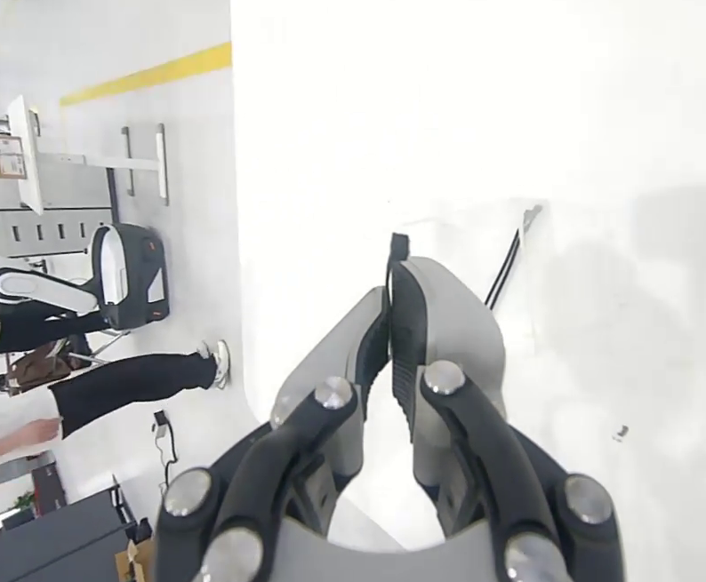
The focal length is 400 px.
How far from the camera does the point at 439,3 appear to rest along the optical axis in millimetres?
273

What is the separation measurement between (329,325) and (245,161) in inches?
9.55

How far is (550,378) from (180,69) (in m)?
2.569

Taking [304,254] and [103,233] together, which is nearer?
[304,254]

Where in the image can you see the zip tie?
[505, 259]

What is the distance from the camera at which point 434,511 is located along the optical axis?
35.4 centimetres

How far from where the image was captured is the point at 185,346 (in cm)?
281.2

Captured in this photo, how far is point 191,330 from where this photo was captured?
2689 mm

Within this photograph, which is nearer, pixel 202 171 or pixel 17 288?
pixel 202 171

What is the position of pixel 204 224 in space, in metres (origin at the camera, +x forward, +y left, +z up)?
(2.317, 0.825, 0.382)

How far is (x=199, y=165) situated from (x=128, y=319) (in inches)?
46.13

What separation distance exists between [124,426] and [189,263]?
258.0 cm

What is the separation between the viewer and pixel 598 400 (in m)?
0.234

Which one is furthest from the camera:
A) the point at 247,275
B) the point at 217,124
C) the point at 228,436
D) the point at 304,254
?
the point at 228,436

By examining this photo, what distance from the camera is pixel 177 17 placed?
7.065 ft

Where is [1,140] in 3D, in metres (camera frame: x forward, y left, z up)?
(2.324, 1.894, 0.823)

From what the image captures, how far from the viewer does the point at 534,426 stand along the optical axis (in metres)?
0.268

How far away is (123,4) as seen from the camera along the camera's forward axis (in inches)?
105.47
